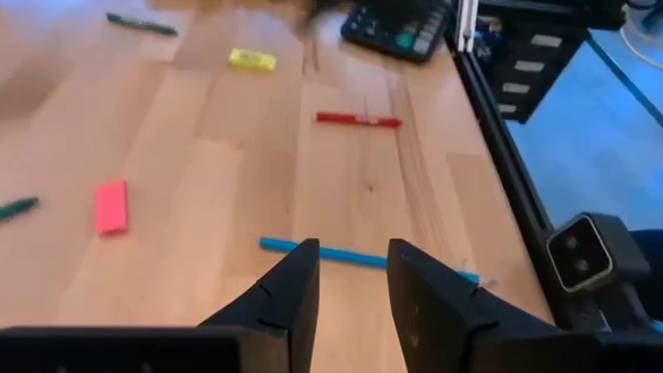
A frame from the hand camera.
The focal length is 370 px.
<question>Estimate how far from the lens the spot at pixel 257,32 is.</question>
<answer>approximately 45.6cm</answer>
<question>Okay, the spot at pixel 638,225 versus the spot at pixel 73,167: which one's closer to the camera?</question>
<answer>the spot at pixel 73,167</answer>
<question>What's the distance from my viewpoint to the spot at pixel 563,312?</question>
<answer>approximately 25.7cm</answer>
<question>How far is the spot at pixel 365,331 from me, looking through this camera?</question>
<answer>approximately 23.6cm</answer>
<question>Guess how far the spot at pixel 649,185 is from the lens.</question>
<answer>approximately 164.0cm</answer>
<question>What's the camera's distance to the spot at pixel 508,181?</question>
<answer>approximately 34.1cm</answer>
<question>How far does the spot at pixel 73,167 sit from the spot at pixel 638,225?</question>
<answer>approximately 187.0cm</answer>
